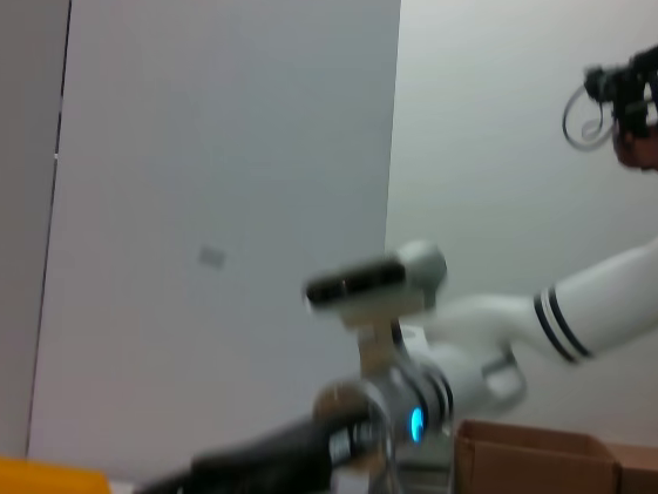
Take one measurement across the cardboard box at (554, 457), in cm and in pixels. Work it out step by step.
True size: about 51.4 cm
Edge pixels: (455, 457), (615, 457)
Size in pixels = 615 - 455 = 160 px
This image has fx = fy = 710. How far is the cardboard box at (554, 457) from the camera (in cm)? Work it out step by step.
Distance from the camera = focal length * true size / size in pixels = 710 * 51.4 / 160 = 228.1 cm
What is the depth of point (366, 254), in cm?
82.5
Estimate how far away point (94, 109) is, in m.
0.852
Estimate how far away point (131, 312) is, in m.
0.839
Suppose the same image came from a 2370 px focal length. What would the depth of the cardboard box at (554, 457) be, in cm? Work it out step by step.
Distance from the camera = focal length * true size / size in pixels = 2370 * 51.4 / 160 = 761.4 cm
